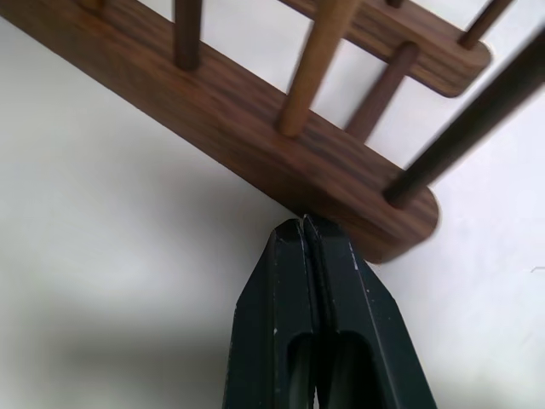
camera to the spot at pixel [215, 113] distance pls Measured from the camera, the spot at pixel [215, 113] is 3.7 inches away.
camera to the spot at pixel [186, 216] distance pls Measured from the camera, the spot at pixel [186, 216] is 3.9 inches away.
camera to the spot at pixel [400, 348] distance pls Measured from the camera, the spot at pixel [400, 348] is 2.2 inches away.
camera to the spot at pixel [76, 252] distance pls Measured from the camera, the spot at pixel [76, 252] is 3.5 inches away.
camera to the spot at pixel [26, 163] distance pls Measured from the camera, the spot at pixel [26, 163] is 3.8 inches away.
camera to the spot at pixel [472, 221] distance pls Measured from the camera, the spot at pixel [472, 221] is 4.4 inches away.
